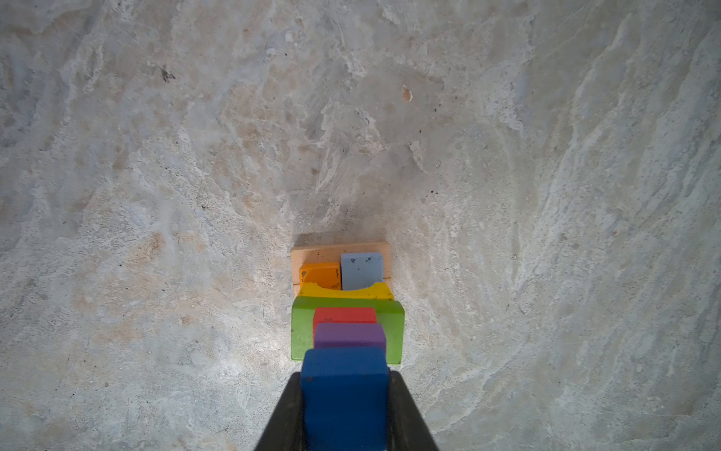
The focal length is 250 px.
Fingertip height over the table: 4.5 inches.
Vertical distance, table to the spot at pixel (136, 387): 0.0 inches.
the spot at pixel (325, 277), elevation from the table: 1.1 inches.
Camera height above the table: 7.9 inches.
